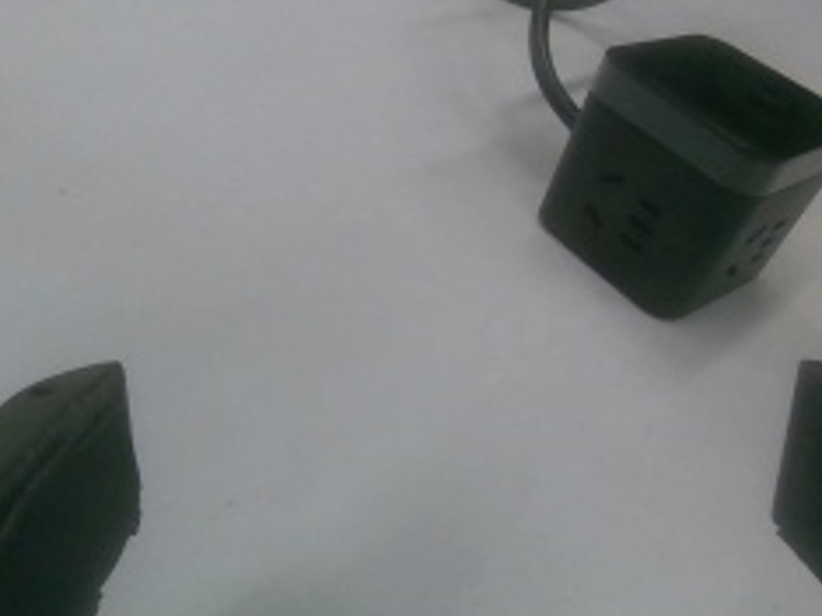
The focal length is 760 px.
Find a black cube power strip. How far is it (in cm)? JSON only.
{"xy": [708, 148], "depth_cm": 19.3}
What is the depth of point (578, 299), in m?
0.22
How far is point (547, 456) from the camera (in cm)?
18.0
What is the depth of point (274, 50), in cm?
29.2
